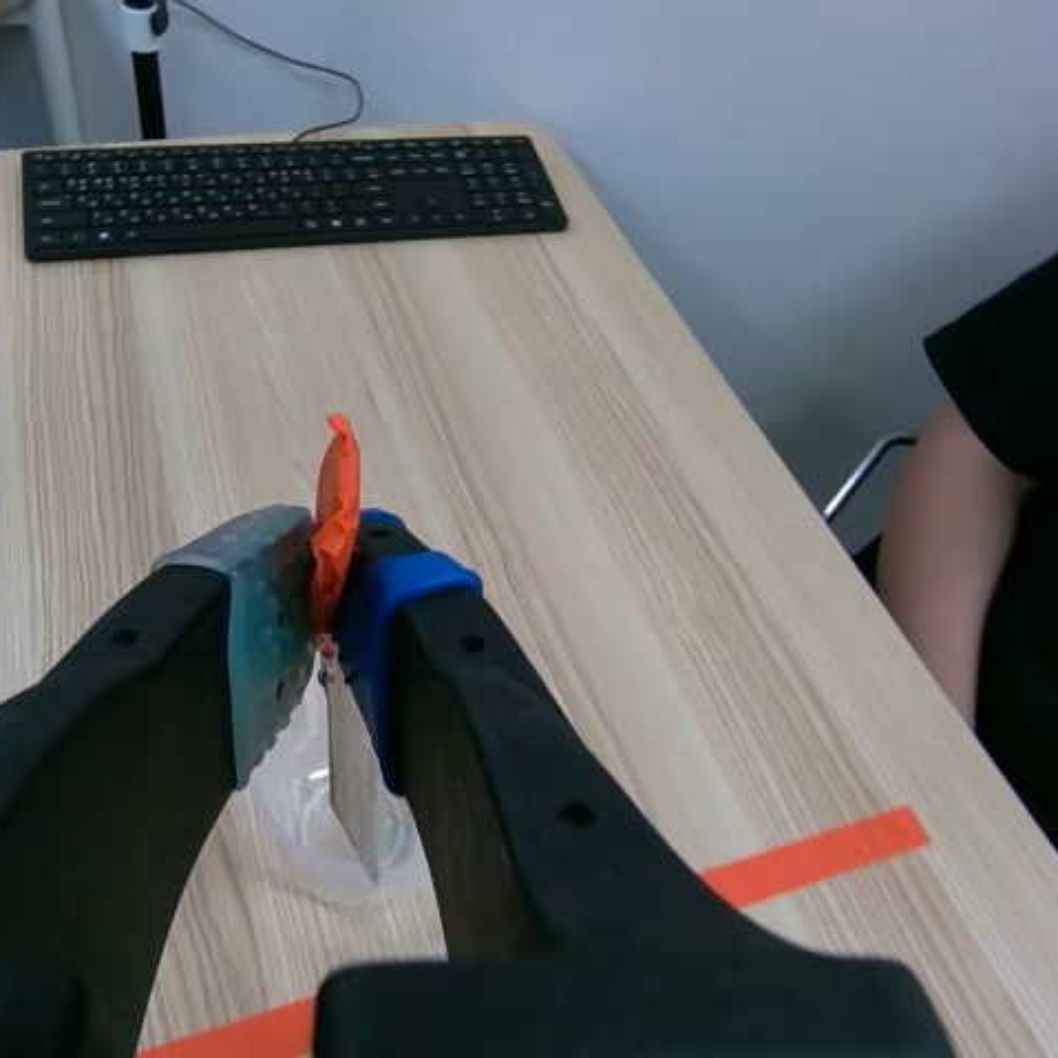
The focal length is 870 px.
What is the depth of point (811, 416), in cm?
92.3
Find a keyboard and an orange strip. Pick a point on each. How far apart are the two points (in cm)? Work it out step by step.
Keyboard: pixel (186, 197), depth ≈ 65.6 cm
Orange strip: pixel (765, 871), depth ≈ 42.3 cm
Gap across the image ≈ 54.4 cm
Depth gap = 65.6 - 42.3 = 23.3 cm
Distance = √(gap across the image² + depth gap²) = √(54.4² + 23.3²) = 59.2 cm
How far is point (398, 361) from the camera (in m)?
0.601
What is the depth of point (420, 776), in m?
0.097
